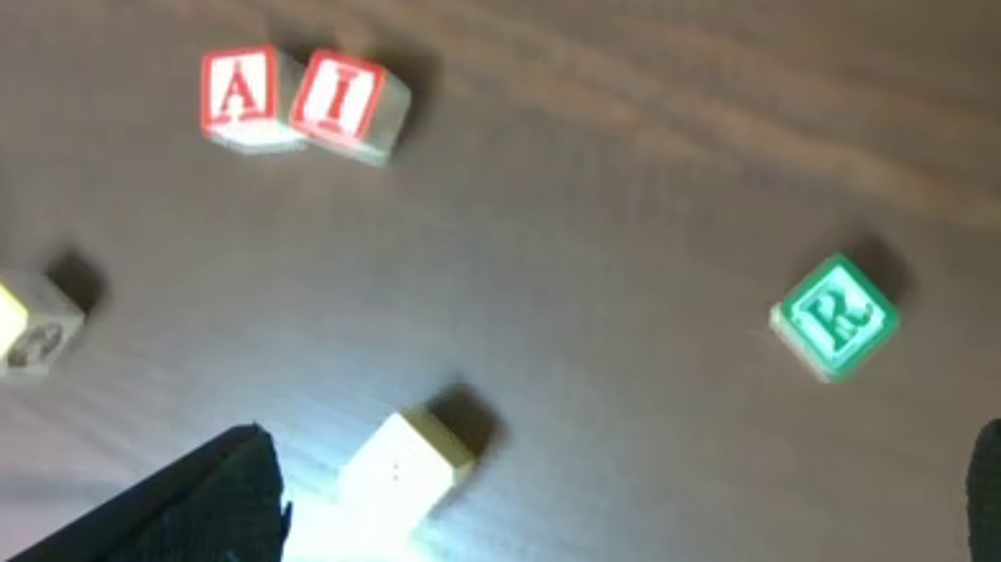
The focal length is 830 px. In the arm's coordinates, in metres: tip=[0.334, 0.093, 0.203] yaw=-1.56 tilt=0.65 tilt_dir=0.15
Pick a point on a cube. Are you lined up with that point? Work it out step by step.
Cube: pixel (3, 328)
Where the gripper would land, going straight down: (677, 407)
Offset right in the image ≈ -0.248 m
Offset up in the image ≈ 0.026 m
Image right, in the arm's axes = (cos(yaw), sin(yaw)) = (cos(-1.56), sin(-1.56)) = (0.011, -1.000)
Image up, in the arm's axes = (-sin(yaw), cos(yaw)) = (1.000, 0.011)
Move = offset right × image right + offset up × image up = -0.248 × (0.011, -1.000) + 0.026 × (1.000, 0.011) = (0.023, 0.248) m
New position = tip + move = (0.334, 0.093) + (0.023, 0.248) = (0.357, 0.341) m
Distance to move = √(0.023² + 0.248²) = 0.249 m
Lined up (within 0.02 m)? 0.249 ≥ 0.02, so no
